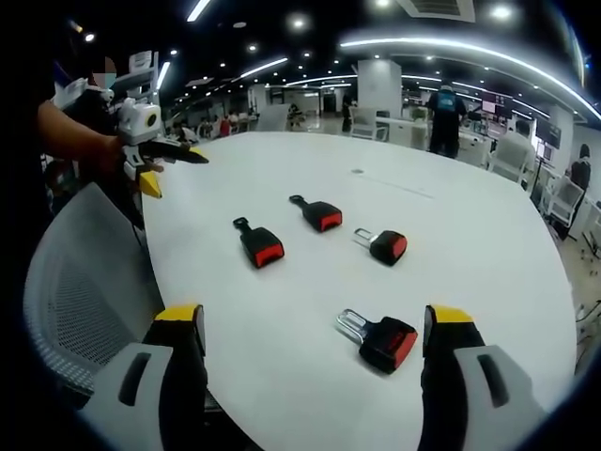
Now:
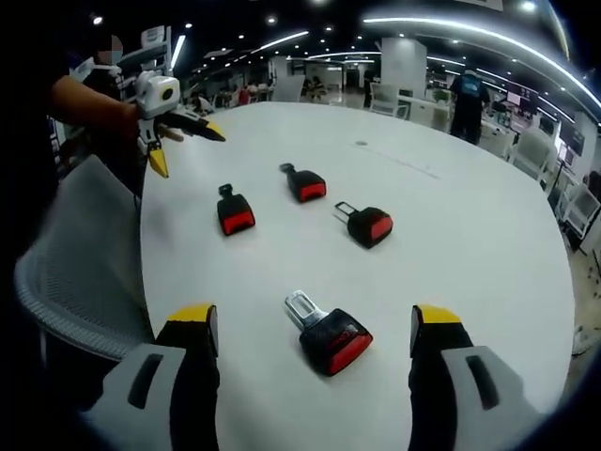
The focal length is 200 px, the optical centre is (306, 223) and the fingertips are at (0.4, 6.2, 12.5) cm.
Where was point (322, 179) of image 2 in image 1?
[338, 209]
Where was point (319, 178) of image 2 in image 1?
[335, 209]
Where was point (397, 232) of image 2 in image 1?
[411, 250]
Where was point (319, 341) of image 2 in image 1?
[379, 345]
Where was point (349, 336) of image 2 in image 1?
[402, 336]
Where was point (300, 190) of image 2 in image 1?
[319, 220]
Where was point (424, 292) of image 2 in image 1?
[445, 297]
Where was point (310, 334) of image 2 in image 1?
[370, 341]
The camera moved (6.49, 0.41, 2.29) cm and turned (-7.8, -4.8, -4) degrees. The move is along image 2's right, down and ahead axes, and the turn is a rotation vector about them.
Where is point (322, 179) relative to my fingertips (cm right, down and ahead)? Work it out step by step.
In image 1: (338, 209)
Lens distortion: small
Without the rotation = (338, 209) rotated by (7.8, 4.8, 4) degrees = (358, 184)
Parallax in x = 358 − 322 = 36 px
Pixels from centre = 358 − 306 = 52 px
Depth = (focal length × move right − pixels from centre × move ahead) / parallax = (200 × 6.49 − 52 × 2.29) / 36 = (1298 − 119.08) / 36 = 1178.92 / 36 = 32.7 cm
Right of the camera = (x − centre x) × depth / focal length = (322 − 306) × 32.7 / 200 = 2.6 cm
Down from the camera = (y − centre y) × depth / focal length = (179 − 223) × 32.7 / 200 = -7.2 cm
From the fingertips = (right, down, depth) − fingertips = (2.6, -7.2, 32.7) − (0.4, 6.2, 12.5) = (2.2, -13.4, 20.2) cm
If I closed now, would that point be between the fingertips? no
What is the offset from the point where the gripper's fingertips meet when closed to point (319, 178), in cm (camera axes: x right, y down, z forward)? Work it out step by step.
In image 1: (335, 209)
Lens distortion: small
Without the rotation = (335, 209) rotated by (7.8, 4.8, 4) degrees = (355, 184)
Parallax in x = 355 − 319 = 36 px
Pixels from centre = 355 − 306 = 49 px
Depth = (focal length × move right − pixels from centre × move ahead) / parallax = (200 × 6.49 − 49 × 2.29) / 36 = (1298 − 112.21) / 36 = 1185.79 / 36 = 32.9 cm
Right of the camera = (x − centre x) × depth / focal length = (319 − 306) × 32.9 / 200 = 2.1 cm
Down from the camera = (y − centre y) × depth / focal length = (178 − 223) × 32.9 / 200 = -7.4 cm
From the fingertips = (right, down, depth) − fingertips = (2.1, -7.4, 32.9) − (0.4, 6.2, 12.5) = (1.7, -13.6, 20.4) cm
If I closed now, would that point be between the fingertips? no
